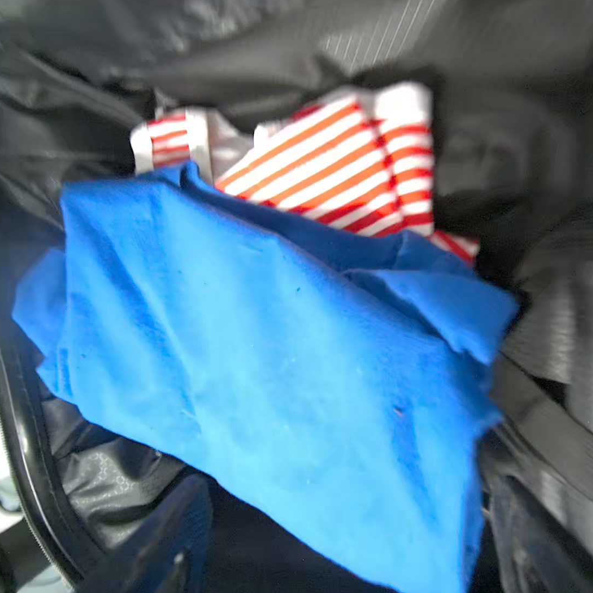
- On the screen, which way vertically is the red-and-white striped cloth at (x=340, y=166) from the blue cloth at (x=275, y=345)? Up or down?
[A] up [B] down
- [A] up
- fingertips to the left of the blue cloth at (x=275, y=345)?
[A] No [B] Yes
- [A] No
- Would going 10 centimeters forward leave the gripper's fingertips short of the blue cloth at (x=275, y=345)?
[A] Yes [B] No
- [B] No
